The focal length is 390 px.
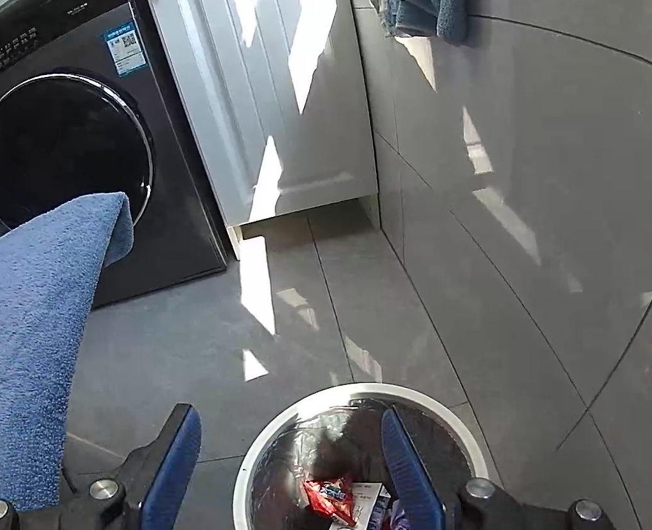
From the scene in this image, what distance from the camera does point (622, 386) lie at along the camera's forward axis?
249mm

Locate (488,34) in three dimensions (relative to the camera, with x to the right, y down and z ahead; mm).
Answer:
(168, -239, 325)

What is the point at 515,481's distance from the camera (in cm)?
47.4

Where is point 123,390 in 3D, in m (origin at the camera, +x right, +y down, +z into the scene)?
(-0.463, 0.281, 0.779)

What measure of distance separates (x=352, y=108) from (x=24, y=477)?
89.7 centimetres

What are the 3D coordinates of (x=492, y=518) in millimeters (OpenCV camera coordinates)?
(35, 49, 62)

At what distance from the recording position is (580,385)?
315mm

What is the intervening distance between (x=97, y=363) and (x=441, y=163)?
0.91 meters

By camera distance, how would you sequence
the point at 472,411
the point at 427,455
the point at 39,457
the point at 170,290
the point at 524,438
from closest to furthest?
the point at 427,455 < the point at 39,457 < the point at 524,438 < the point at 472,411 < the point at 170,290

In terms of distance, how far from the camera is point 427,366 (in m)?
0.73

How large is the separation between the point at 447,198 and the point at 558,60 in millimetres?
344

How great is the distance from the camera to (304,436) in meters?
0.41

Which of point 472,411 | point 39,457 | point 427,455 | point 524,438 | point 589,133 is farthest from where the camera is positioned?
point 472,411

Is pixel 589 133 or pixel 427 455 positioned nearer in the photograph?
pixel 427 455

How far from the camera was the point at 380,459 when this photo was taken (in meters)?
0.46

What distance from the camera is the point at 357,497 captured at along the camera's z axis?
45.3 centimetres

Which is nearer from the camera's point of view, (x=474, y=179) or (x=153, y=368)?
(x=474, y=179)

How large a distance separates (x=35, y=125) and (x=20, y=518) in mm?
914

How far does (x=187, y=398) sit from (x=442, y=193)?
628 mm

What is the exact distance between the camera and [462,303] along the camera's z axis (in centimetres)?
61.9

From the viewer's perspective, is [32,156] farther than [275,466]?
Yes

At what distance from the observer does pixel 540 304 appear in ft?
1.24

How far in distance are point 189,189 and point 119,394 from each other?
507 mm
